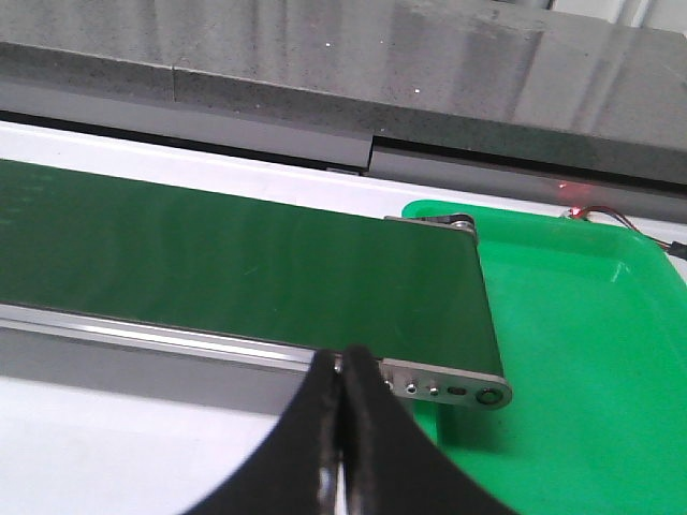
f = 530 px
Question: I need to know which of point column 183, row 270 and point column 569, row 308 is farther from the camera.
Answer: point column 569, row 308

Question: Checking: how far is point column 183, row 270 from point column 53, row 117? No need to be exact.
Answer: about 0.38 metres

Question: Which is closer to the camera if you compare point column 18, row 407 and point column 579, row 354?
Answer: point column 18, row 407

